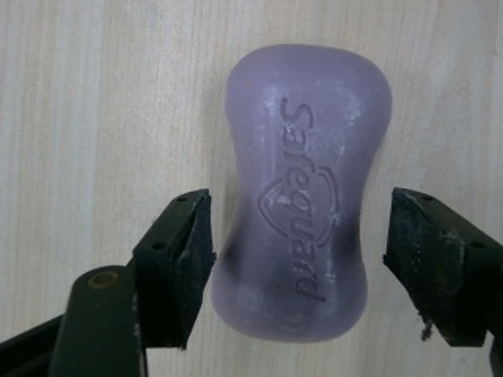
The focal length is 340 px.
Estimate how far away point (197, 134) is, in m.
0.125
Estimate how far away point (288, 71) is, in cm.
9.7
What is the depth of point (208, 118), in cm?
12.5
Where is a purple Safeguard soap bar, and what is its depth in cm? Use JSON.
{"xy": [308, 101], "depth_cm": 9.7}
